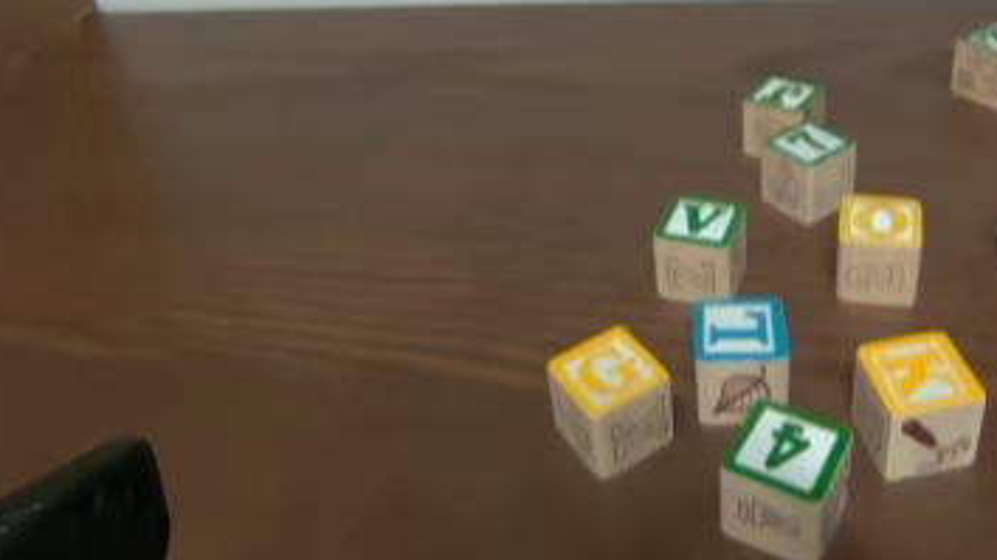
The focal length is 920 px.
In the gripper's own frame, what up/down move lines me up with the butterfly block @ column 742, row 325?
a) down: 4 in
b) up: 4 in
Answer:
a
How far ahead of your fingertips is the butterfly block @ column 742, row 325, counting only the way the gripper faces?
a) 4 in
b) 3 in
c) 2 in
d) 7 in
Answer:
d
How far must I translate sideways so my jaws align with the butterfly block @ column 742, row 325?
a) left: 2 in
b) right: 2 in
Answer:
b
